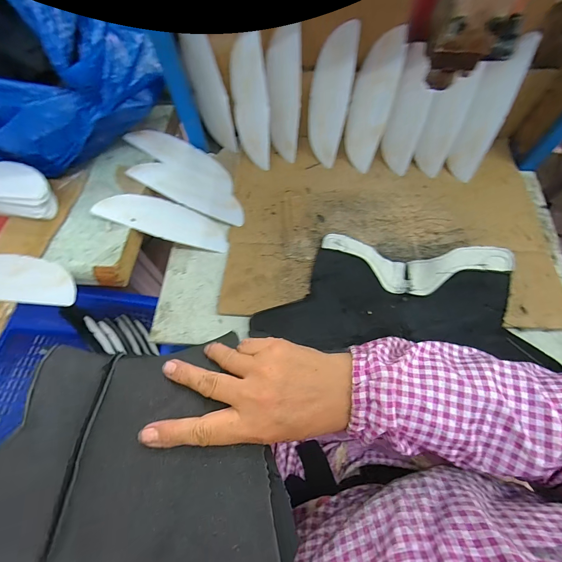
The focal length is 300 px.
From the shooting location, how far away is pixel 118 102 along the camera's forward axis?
46.8 cm

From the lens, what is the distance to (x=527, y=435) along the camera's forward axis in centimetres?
22.2

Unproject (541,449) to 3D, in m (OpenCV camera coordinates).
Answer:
(0.189, 0.122, 0.217)

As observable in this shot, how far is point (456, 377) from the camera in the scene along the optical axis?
24.0 centimetres

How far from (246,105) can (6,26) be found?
381 millimetres

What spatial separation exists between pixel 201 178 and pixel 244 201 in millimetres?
89

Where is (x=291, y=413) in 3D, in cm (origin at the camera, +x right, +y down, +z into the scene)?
(0.7, 9.7, 21.9)

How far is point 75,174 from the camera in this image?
528 millimetres

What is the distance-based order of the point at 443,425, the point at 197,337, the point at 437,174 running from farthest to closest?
the point at 437,174 > the point at 197,337 > the point at 443,425

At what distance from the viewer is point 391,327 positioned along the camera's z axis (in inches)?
16.83

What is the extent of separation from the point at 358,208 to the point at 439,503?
1.413 ft

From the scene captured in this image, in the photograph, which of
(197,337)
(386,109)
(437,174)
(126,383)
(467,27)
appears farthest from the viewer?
(437,174)

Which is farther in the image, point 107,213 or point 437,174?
point 437,174

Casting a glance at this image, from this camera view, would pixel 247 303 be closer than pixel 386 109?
Yes

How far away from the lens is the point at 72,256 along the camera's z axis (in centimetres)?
46.0

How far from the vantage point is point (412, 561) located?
186mm

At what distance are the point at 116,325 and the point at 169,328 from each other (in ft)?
0.72

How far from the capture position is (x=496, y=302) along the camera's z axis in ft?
1.42

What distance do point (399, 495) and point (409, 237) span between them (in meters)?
0.38

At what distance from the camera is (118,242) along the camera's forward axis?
1.535ft

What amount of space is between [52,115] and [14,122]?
0.173ft

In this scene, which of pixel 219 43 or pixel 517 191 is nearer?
pixel 219 43

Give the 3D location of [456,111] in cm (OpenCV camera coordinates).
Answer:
(29.5, -28.4, 50.3)
